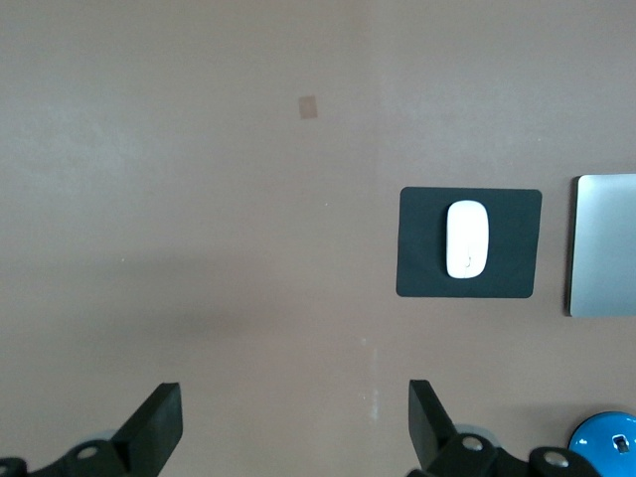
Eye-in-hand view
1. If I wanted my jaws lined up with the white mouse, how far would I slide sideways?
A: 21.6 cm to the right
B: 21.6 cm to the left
A
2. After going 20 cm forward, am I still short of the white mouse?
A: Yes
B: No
A
